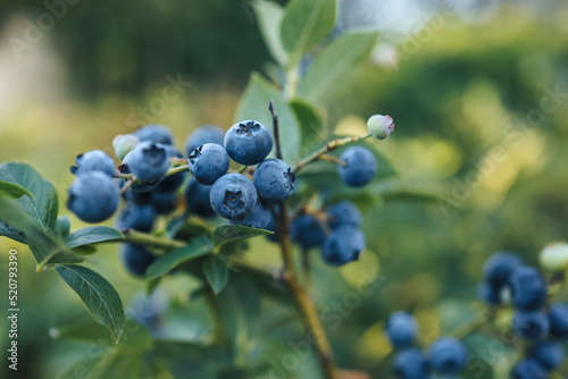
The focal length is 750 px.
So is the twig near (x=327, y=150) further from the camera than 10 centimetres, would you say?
yes

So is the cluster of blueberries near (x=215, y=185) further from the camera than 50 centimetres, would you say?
no

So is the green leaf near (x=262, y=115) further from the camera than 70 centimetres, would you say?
no

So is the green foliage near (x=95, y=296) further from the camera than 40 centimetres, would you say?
no

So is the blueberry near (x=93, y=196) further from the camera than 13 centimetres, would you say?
yes

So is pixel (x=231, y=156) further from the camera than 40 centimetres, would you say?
no

